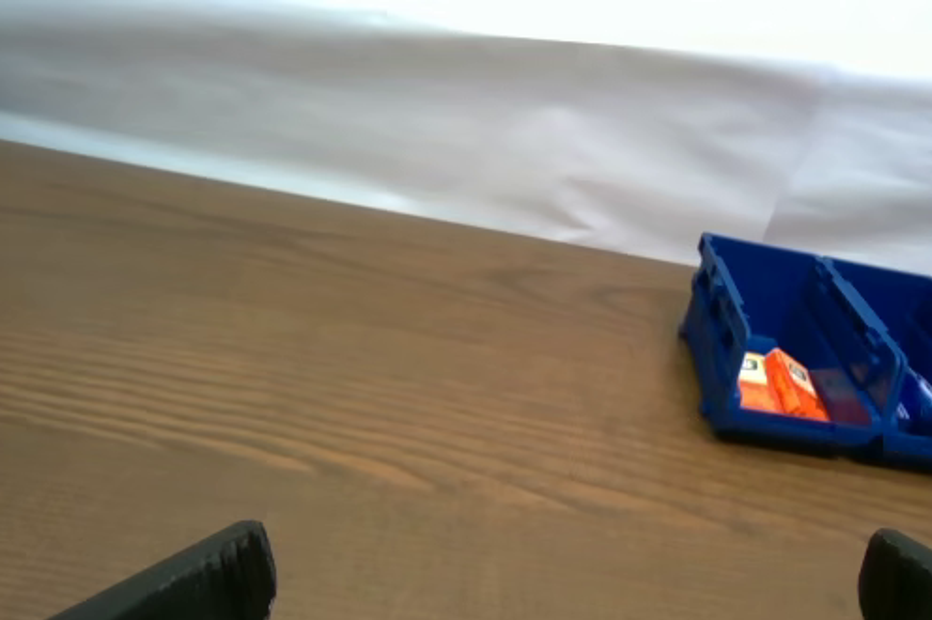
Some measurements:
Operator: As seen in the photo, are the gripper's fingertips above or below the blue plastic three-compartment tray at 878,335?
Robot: below
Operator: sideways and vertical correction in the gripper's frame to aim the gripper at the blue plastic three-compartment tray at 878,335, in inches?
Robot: 7.3 inches to the right, then 3.7 inches down
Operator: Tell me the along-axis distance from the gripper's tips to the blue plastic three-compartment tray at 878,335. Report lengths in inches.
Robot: 11.2 inches
